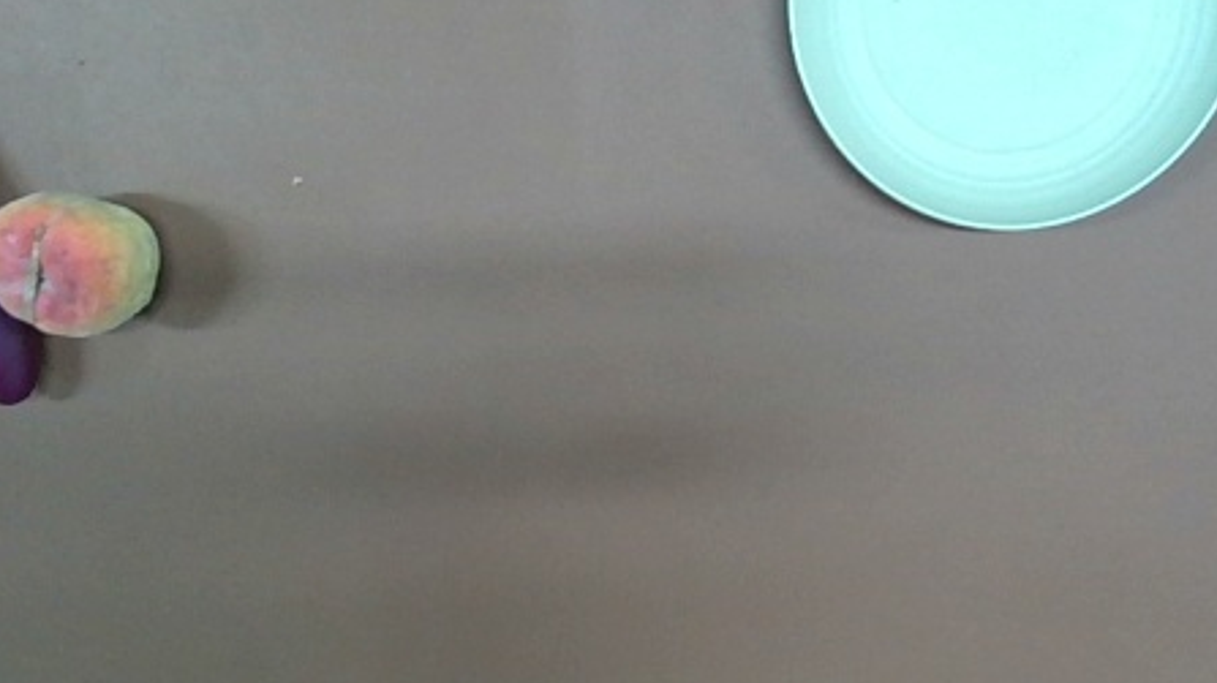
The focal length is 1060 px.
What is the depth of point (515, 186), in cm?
56.8
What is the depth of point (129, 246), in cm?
54.3
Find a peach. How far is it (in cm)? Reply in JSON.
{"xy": [72, 262], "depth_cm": 52.4}
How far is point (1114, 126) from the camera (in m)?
0.54
